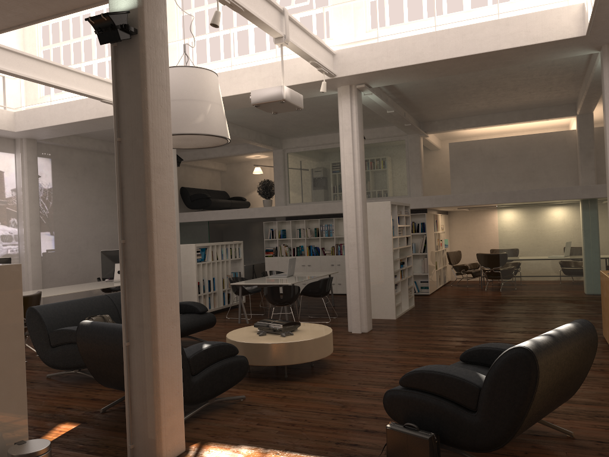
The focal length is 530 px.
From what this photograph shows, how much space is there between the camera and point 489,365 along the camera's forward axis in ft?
17.9

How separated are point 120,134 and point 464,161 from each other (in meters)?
13.4

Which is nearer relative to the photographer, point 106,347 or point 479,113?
point 106,347

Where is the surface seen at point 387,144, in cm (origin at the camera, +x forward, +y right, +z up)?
(1705, 268, 272)

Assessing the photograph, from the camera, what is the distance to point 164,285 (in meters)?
4.94

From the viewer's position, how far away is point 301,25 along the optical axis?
8.56 meters

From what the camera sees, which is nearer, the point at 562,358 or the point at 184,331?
the point at 562,358

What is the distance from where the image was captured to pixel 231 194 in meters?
23.8

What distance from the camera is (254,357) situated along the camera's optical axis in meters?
7.34

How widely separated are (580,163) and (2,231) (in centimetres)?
1589

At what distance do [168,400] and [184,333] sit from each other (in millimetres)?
4596

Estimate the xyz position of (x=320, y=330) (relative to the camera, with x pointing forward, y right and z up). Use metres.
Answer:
(8.04, 0.24, -1.55)

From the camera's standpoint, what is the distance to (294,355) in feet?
24.0

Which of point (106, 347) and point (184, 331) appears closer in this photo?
point (106, 347)

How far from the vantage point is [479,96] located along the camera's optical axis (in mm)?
13430

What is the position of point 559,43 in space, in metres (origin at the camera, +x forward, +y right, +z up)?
(8.68, 4.19, 3.05)

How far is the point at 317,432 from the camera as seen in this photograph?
5460 mm

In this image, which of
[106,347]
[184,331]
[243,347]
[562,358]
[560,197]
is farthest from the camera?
[560,197]

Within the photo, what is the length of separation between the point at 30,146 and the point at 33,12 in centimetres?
901

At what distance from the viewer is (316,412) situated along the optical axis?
6.05m

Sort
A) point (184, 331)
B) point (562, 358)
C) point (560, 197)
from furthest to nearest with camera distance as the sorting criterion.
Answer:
point (560, 197)
point (184, 331)
point (562, 358)

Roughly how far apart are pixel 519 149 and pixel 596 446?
1241 cm

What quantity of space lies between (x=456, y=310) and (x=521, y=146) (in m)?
6.02
